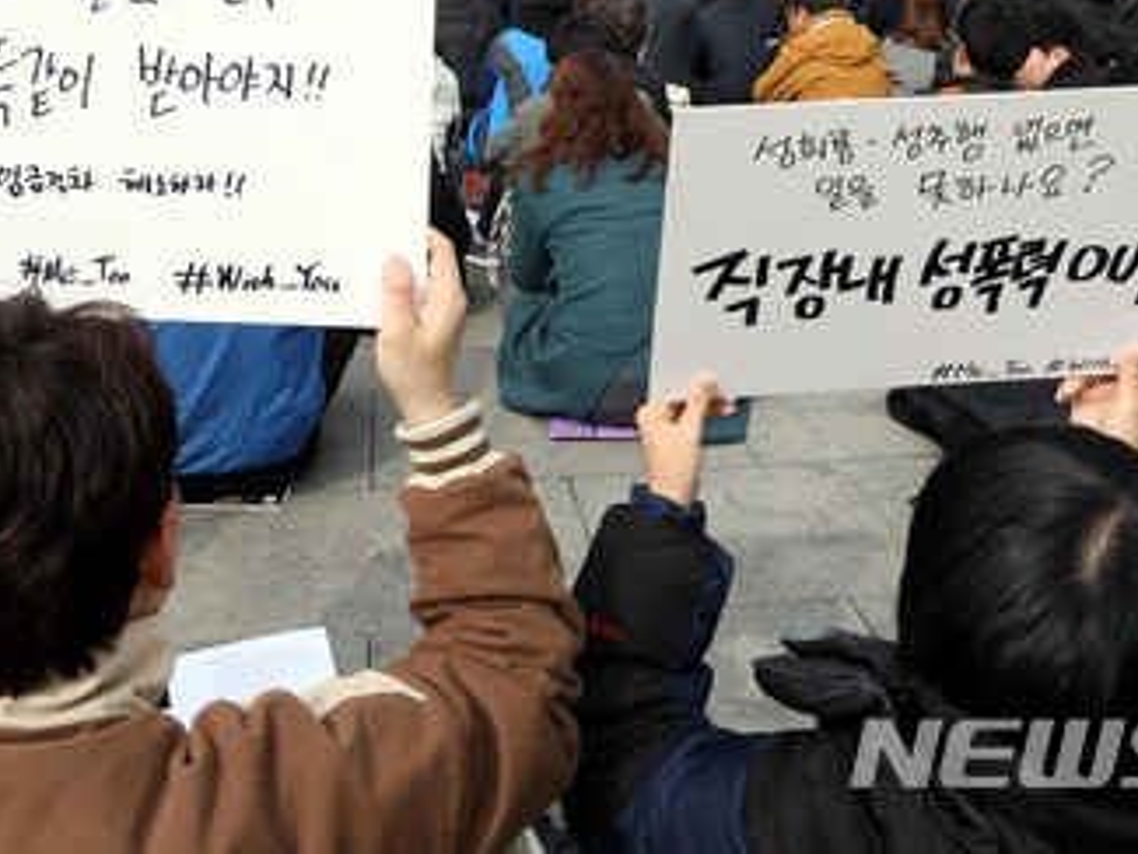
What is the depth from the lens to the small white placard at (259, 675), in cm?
240.8
